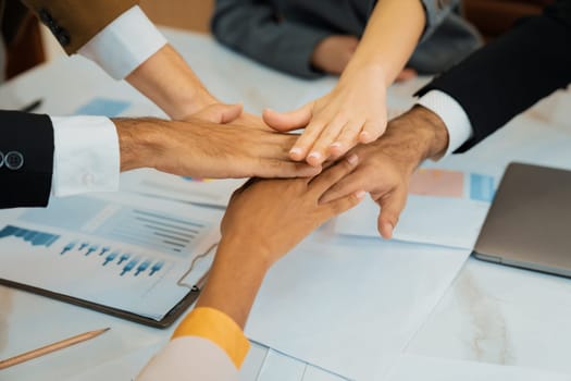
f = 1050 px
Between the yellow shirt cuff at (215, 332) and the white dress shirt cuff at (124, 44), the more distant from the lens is the white dress shirt cuff.
